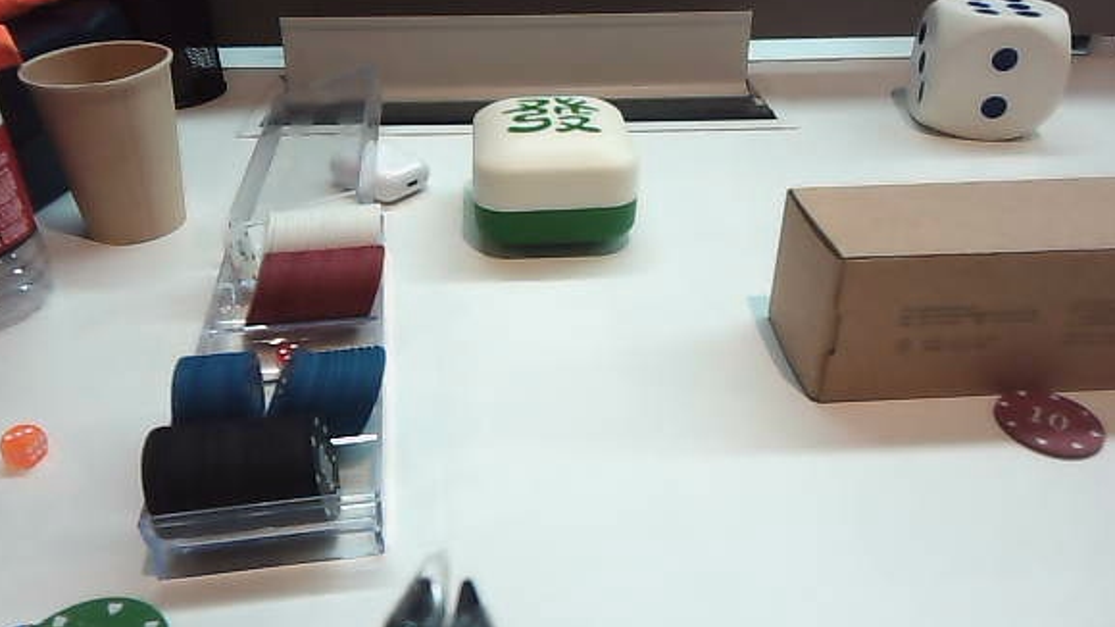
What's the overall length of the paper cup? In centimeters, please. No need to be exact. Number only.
11
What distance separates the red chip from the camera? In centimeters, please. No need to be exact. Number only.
34
